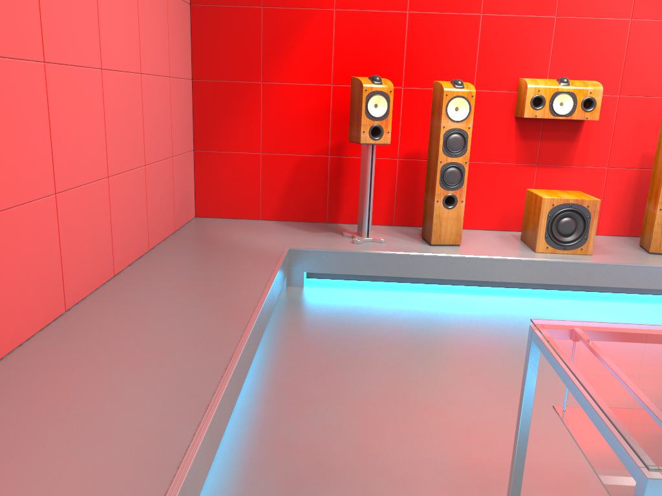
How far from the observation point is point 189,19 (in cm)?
395

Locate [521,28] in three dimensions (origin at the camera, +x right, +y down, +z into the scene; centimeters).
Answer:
(130, -150, 390)

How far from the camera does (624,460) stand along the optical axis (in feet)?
2.78

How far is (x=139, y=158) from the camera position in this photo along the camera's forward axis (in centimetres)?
316

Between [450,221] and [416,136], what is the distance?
0.77 metres

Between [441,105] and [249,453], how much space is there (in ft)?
8.03

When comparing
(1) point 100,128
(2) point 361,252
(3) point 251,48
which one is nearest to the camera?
(1) point 100,128

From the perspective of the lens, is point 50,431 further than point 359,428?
No

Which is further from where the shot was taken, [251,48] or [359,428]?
[251,48]

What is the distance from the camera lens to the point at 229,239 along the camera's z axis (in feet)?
12.2

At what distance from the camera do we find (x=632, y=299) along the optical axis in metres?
3.62

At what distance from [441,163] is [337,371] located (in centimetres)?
166

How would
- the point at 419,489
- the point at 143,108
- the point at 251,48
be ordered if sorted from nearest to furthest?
1. the point at 419,489
2. the point at 143,108
3. the point at 251,48

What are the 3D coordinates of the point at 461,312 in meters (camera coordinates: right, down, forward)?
(0.75, 0.37, 3.29)

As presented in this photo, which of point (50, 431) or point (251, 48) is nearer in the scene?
point (50, 431)

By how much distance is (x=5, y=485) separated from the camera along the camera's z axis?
1349 millimetres

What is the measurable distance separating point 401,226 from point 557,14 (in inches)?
70.3

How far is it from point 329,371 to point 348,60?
94.0 inches

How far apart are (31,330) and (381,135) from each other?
7.49ft

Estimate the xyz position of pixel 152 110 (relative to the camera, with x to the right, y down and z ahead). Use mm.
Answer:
(-1033, -801, 3326)

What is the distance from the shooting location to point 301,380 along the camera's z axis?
243cm

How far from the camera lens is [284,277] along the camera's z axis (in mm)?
3377

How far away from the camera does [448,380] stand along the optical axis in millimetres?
2478
